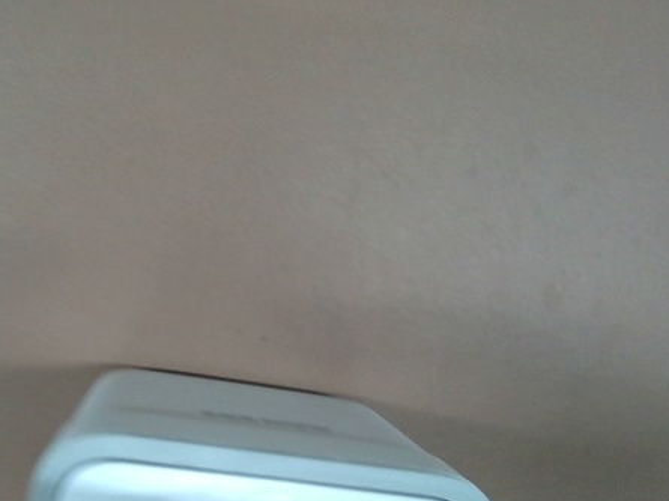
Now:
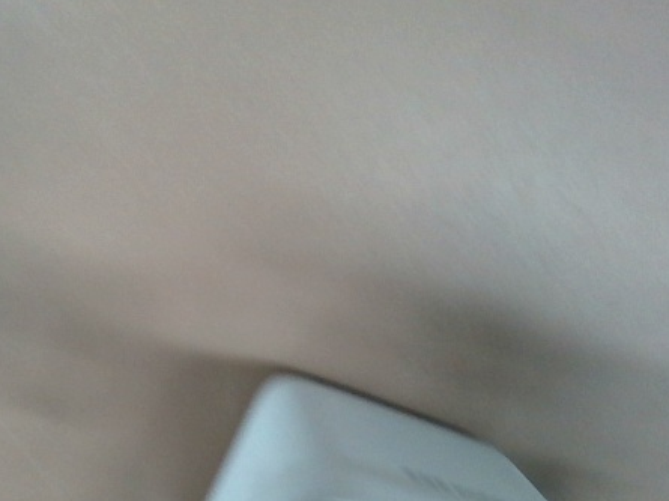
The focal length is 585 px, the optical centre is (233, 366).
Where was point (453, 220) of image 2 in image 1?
[237, 183]
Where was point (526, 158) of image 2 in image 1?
[286, 111]
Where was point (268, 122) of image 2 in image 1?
[30, 130]
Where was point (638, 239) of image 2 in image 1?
[424, 164]
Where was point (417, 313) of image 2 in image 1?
[234, 282]
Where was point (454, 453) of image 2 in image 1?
[293, 405]
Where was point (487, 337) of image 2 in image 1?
[313, 292]
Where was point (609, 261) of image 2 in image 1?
[405, 190]
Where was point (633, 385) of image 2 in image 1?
[481, 310]
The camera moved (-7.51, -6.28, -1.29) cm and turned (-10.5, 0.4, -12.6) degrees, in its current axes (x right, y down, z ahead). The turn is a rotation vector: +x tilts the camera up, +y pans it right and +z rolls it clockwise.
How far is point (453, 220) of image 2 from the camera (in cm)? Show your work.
Match in image 1: (237, 183)
Lens distortion: small
Without the rotation = (237, 183) rotated by (10.5, -0.4, 12.6) degrees = (288, 63)
Shift in x = 288 - 453 = -165 px
Pixels from centre = 288 - 233 = 55 px
Depth = (focal length × move right - pixels from centre × move ahead) / shift = (585 × (-7.51) - 55 × (-1.29)) / (-165) = (-4393.35 - (-70.95)) / (-165) = -4322.4 / (-165) = 26.2 cm
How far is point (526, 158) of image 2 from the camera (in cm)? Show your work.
Match in image 1: (286, 111)
Lens distortion: small
Without the rotation = (286, 111) rotated by (10.5, -0.4, 12.6) degrees = (360, -8)
Shift in x = 360 - 526 = -166 px
Pixels from centre = 360 - 233 = 127 px
Depth = (focal length × move right - pixels from centre × move ahead) / shift = (585 × (-7.51) - 127 × (-1.29)) / (-166) = (-4393.35 - (-163.83)) / (-166) = -4229.52 / (-166) = 25.5 cm
